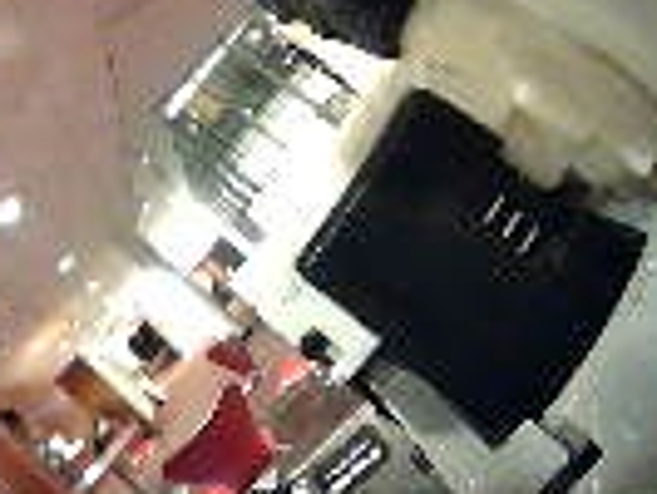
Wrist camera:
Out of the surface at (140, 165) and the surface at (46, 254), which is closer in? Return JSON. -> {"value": "surface at (46, 254)"}
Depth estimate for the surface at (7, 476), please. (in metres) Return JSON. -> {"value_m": 3.20}
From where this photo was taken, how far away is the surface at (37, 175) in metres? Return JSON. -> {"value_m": 2.74}
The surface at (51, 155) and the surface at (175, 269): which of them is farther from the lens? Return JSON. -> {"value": "surface at (175, 269)"}
